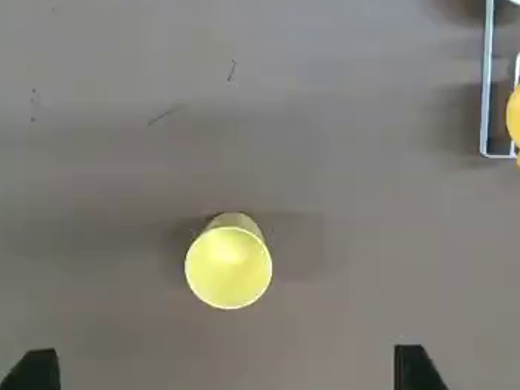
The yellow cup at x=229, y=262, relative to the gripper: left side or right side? Left
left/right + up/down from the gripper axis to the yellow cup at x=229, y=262 0.9 in to the left / 3.5 in down
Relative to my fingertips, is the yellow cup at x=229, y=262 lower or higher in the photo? Higher
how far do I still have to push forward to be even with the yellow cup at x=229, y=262 13.9 in
